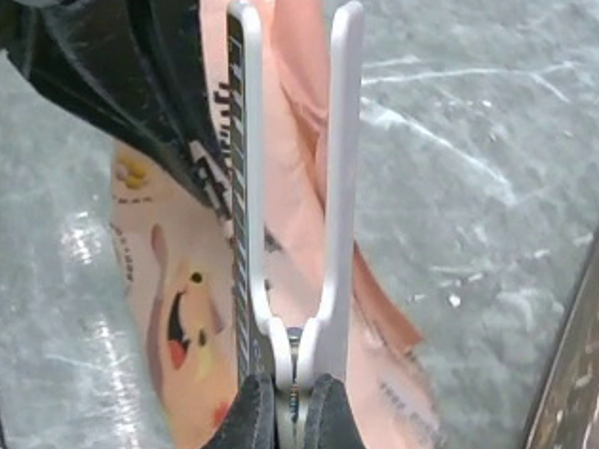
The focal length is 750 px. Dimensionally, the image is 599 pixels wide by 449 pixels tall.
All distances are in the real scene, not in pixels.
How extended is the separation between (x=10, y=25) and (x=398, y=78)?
28.9cm

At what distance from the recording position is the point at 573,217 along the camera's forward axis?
0.425 m

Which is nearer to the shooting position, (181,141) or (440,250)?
(181,141)

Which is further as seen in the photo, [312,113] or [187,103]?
[312,113]

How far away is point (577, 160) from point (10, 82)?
13.90 inches

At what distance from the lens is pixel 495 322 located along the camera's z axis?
1.318 feet

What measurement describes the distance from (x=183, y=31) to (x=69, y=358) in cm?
23.9

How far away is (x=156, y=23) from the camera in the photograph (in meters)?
0.221

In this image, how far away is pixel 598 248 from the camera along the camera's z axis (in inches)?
13.79

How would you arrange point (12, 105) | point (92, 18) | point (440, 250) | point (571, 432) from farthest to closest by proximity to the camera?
point (12, 105) > point (440, 250) > point (571, 432) > point (92, 18)

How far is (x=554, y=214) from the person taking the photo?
42.6 centimetres

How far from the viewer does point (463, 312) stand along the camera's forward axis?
405 millimetres

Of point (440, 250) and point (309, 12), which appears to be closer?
point (309, 12)

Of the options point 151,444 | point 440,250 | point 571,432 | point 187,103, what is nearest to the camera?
point 187,103

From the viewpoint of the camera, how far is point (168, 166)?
0.901ft

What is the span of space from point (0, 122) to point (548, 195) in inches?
13.21

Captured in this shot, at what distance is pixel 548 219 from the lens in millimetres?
425

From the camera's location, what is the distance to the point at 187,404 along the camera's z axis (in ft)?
0.956

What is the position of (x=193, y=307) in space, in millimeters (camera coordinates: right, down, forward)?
(-42, 33, 295)

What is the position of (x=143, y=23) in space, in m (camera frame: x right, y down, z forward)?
(-0.044, -0.057, 0.221)

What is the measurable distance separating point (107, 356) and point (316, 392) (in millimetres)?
302

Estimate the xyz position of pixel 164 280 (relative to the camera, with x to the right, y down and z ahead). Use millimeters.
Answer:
(-56, 24, 315)

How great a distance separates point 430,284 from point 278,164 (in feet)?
0.480
